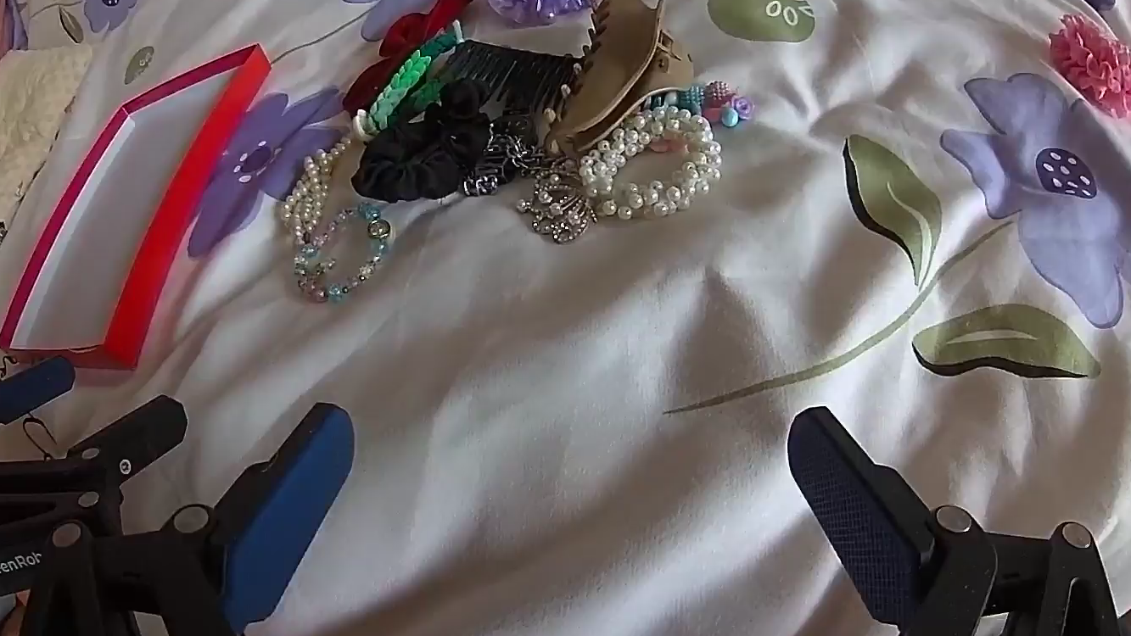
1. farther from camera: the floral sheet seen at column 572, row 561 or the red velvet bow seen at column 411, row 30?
The red velvet bow lies farther out.
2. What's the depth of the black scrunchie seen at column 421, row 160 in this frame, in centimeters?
The depth is 24.8 centimeters.
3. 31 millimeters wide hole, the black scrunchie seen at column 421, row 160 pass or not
no
